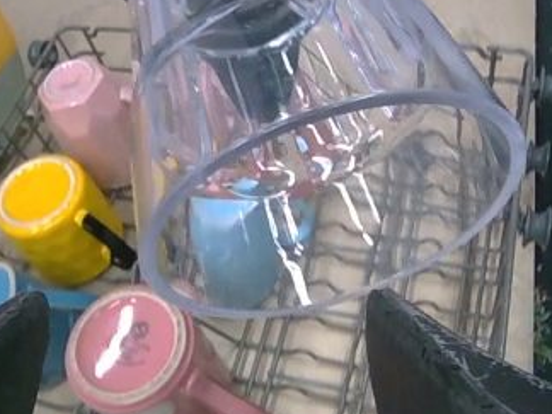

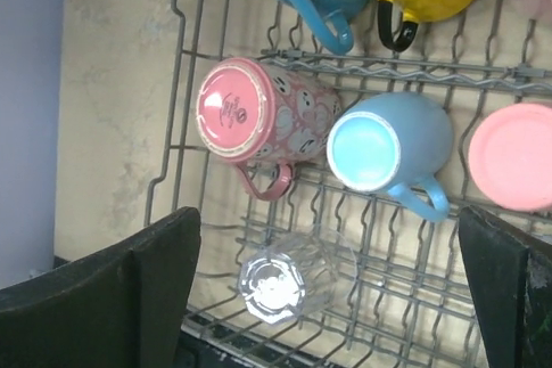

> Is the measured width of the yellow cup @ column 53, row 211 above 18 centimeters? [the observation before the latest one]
Nope
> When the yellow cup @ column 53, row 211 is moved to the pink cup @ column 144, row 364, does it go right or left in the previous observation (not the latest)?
right
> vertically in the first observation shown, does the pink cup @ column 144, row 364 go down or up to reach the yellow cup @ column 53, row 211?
up
